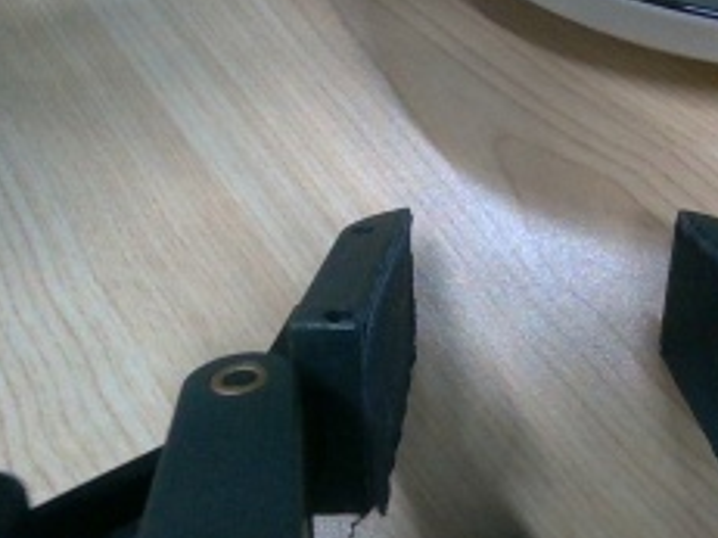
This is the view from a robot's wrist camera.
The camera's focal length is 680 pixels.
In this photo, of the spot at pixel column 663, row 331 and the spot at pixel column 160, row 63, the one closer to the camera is the spot at pixel column 663, row 331.
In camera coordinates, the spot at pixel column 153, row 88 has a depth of 14.6 centimeters.
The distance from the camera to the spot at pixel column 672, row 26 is 9.8 centimeters.
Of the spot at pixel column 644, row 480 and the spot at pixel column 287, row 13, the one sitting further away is the spot at pixel column 287, row 13.
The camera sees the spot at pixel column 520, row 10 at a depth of 14.3 centimeters.
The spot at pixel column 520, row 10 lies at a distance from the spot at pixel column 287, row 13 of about 5.2 centimeters.
